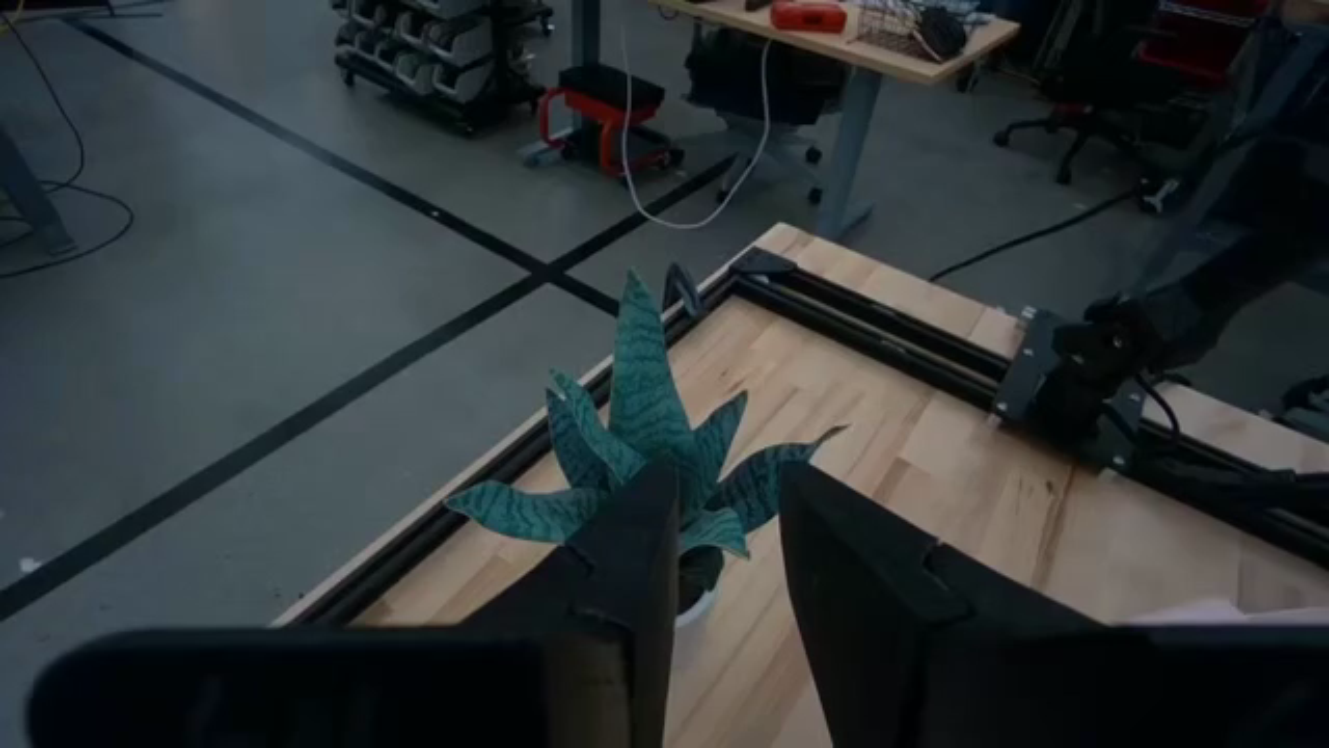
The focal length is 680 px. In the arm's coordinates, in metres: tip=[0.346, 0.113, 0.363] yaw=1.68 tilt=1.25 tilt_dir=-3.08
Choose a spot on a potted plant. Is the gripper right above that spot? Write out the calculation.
Potted plant: at (644, 439)
Where the gripper would land: below the image
Error right in the image ~ -0.003 m
Error up in the image ~ 0.214 m
Image right, in the arm's axes = (cos(yaw), sin(yaw)) = (cos(1.68), sin(1.68)) = (-0.109, 0.994)
Image up, in the arm's axes = (-sin(yaw), cos(yaw)) = (-0.994, -0.109)
Move = error right * image right + error up * image up = -0.003 * (-0.109, 0.994) + 0.214 * (-0.994, -0.109) = (-0.212, -0.026) m
Goal = tip + move = (0.346, 0.113) + (-0.212, -0.026) = (0.134, 0.087) m
Length of the move = sqrt((-0.212)**2 + (-0.026)**2) = 0.214 m
Lined up (within 0.02 m)? 0.214 >= 0.02, so no
